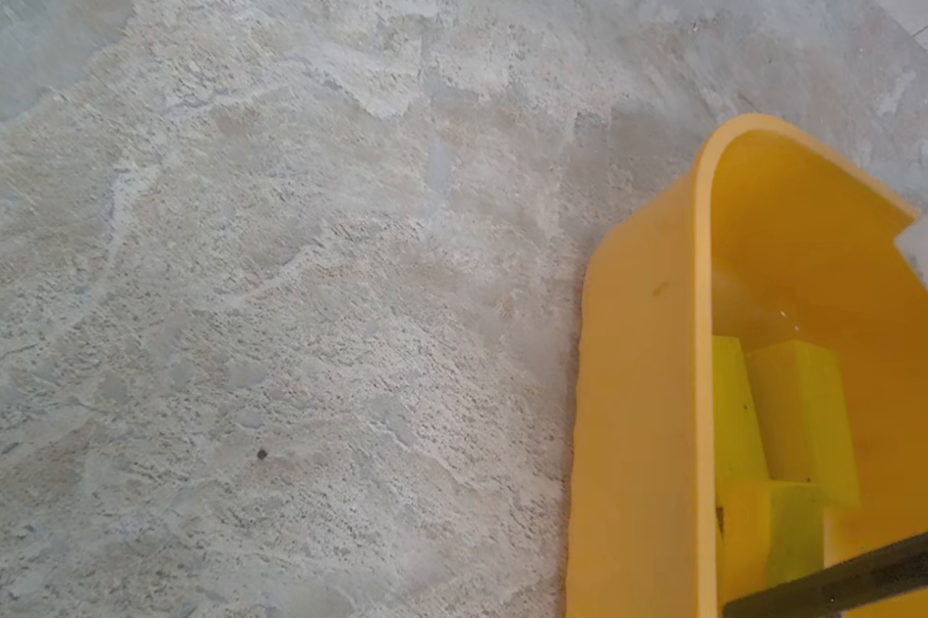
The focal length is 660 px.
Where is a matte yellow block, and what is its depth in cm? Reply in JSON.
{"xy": [737, 422], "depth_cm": 23.8}
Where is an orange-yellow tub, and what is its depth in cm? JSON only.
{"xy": [757, 255], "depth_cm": 27.2}
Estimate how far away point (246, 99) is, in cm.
20.1
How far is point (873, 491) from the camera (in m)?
0.264
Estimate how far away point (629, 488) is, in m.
0.187
